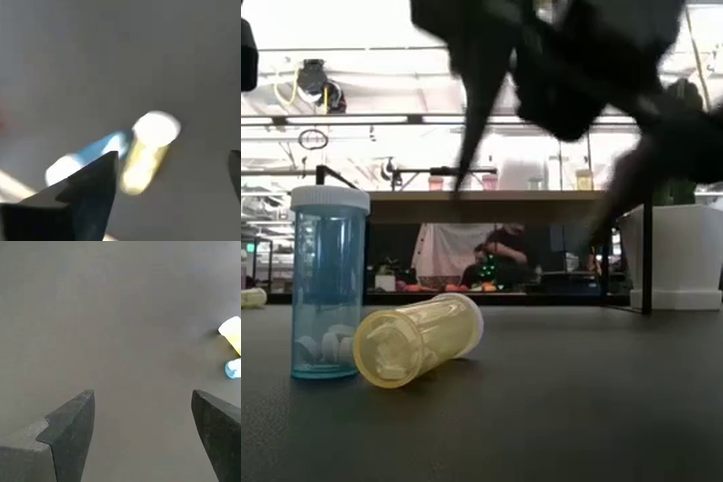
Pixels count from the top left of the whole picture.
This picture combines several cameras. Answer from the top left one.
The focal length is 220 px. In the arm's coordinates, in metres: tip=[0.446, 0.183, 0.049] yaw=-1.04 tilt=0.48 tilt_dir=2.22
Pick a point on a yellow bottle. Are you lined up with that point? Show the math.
Yellow bottle: at (147, 151)
Going straight down, the gripper lands at: (202, 121)
Offset right in the image ≈ -0.032 m
Offset up in the image ≈ -0.021 m
Image right, in the arm's axes = (cos(yaw), sin(yaw)) = (cos(-1.04), sin(-1.04)) = (0.506, -0.862)
Image up, in the arm's axes = (-sin(yaw), cos(yaw)) = (0.862, 0.506)
Move = offset right × image right + offset up × image up = -0.032 × (0.506, -0.862) + (-0.021) × (0.862, 0.506) = (-0.034, 0.017) m
Target = tip + move = (0.446, 0.183) + (-0.034, 0.017) = (0.412, 0.200) m
Length of the move = √((-0.034)² + 0.017²) = 0.038 m
Lined up (within 0.02 m)? 0.038 ≥ 0.02, so no
